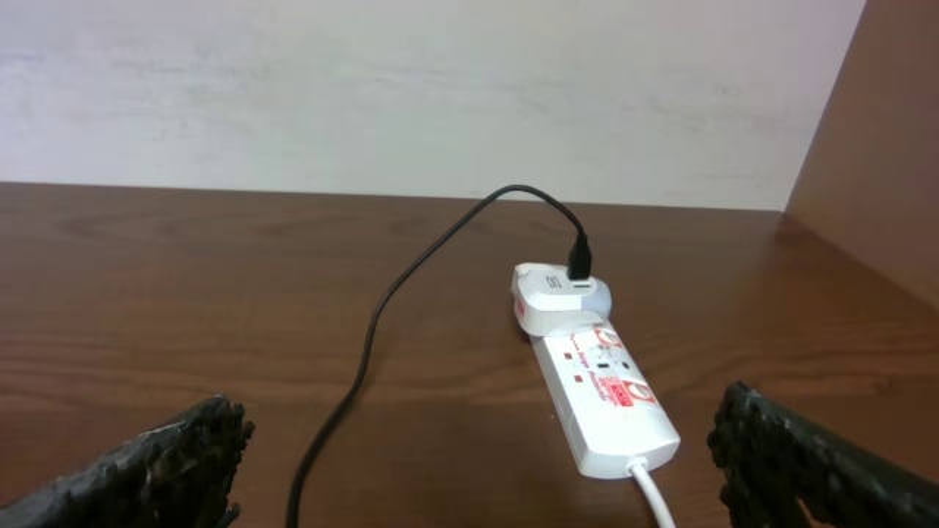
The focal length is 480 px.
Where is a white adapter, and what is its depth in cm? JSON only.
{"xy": [621, 433], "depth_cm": 28.2}
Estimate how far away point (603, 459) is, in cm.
27.4
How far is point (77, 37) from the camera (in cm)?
48.9
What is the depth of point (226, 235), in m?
0.493
